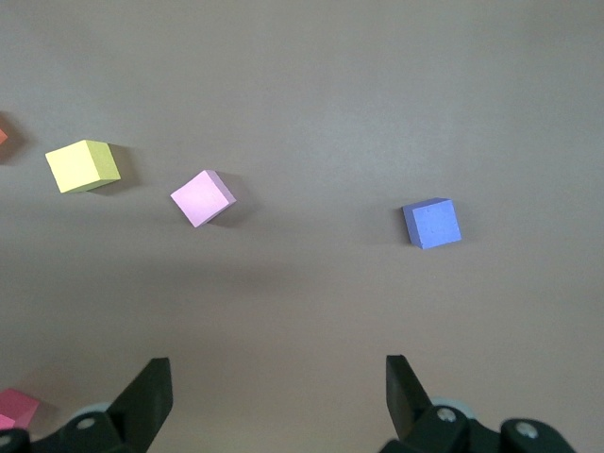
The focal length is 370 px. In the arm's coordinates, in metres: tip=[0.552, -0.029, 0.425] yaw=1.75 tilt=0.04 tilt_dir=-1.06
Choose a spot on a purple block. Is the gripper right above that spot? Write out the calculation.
Purple block: at (430, 219)
Where the gripper would land: (304, 231)
Error right in the image: about 0.183 m
Error up in the image: about 0.024 m
Image right, in the arm's axes = (cos(yaw), sin(yaw)) = (cos(1.75), sin(1.75)) = (-0.178, 0.984)
Image up, in the arm's axes = (-sin(yaw), cos(yaw)) = (-0.984, -0.178)
Move = error right * image right + error up * image up = 0.183 * (-0.178, 0.984) + 0.024 * (-0.984, -0.178) = (-0.056, 0.176) m
New position = tip + move = (0.552, -0.029) + (-0.056, 0.176) = (0.496, 0.147) m
Length of the move = sqrt((-0.056)^2 + 0.176^2) = 0.185 m
Lined up (within 0.02 m)? 0.185 >= 0.02, so no
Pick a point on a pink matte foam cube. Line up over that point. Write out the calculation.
Pink matte foam cube: at (204, 197)
Where the gripper would land: (304, 231)
Error right in the image: about -0.140 m
Error up in the image: about 0.057 m
Image right, in the arm's axes = (cos(yaw), sin(yaw)) = (cos(1.75), sin(1.75)) = (-0.178, 0.984)
Image up, in the arm's axes = (-sin(yaw), cos(yaw)) = (-0.984, -0.178)
Move = error right * image right + error up * image up = -0.140 * (-0.178, 0.984) + 0.057 * (-0.984, -0.178) = (-0.031, -0.148) m
New position = tip + move = (0.552, -0.029) + (-0.031, -0.148) = (0.521, -0.177) m
Length of the move = sqrt((-0.031)^2 + (-0.148)^2) = 0.151 m
Lined up before the move (within 0.02 m)? 0.151 >= 0.02, so no
